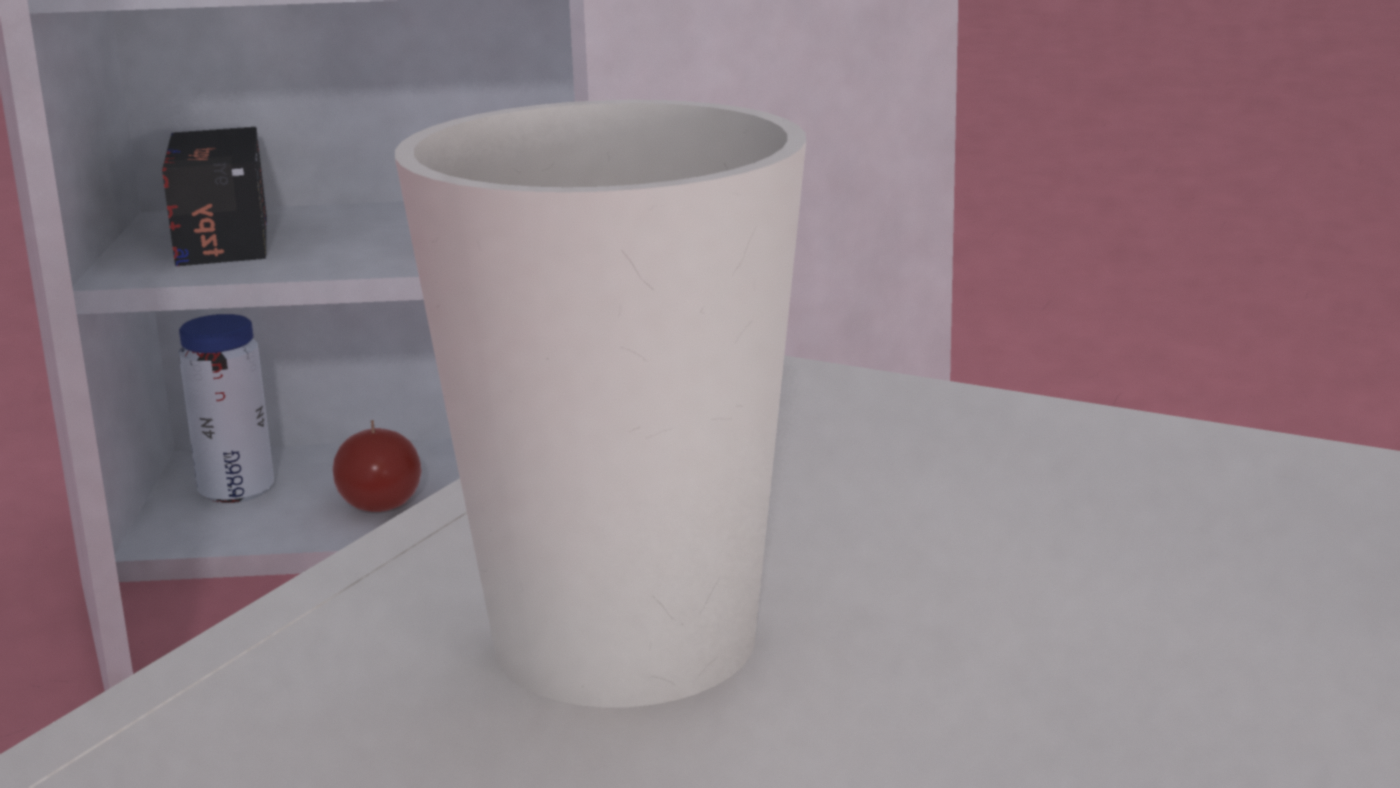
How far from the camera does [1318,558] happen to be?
1.154 feet

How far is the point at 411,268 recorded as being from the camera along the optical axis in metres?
1.308

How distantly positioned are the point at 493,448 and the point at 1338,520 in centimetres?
18.0

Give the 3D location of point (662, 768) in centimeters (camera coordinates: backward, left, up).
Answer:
(-28.8, 0.6, -5.9)

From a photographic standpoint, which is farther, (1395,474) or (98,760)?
(1395,474)

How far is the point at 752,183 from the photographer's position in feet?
0.902

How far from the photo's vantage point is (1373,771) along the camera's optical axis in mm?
282

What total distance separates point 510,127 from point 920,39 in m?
0.931

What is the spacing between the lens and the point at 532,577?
29.9 cm

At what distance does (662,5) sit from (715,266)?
32.24 inches

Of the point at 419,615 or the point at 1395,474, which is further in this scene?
the point at 1395,474

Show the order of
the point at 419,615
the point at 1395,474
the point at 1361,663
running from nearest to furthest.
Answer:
the point at 1361,663 < the point at 419,615 < the point at 1395,474

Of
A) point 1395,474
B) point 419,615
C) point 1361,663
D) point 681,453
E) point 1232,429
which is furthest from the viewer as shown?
point 1232,429

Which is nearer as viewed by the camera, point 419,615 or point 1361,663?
point 1361,663

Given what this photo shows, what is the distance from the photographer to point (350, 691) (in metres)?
0.314

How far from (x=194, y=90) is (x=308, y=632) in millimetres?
1198

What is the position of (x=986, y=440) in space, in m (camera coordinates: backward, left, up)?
(-0.413, -0.065, -0.011)

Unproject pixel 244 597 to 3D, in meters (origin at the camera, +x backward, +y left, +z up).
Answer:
(-1.330, 0.333, -0.149)

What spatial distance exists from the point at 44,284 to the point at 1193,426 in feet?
2.374

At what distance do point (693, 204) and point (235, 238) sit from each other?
111.8 cm

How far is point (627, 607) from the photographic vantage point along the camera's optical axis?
29.7cm

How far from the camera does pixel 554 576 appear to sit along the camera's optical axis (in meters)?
0.297

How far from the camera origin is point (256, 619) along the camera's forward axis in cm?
33.9
